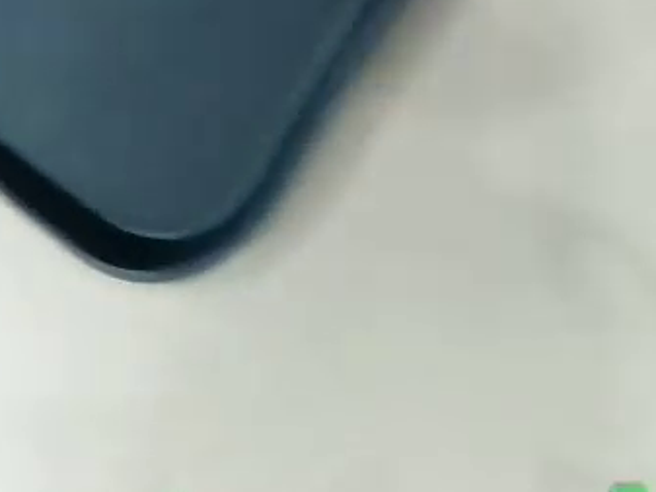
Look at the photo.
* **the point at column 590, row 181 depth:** 8 in
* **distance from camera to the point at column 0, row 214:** 11 in
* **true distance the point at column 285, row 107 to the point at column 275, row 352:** 3 in
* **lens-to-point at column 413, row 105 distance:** 9 in
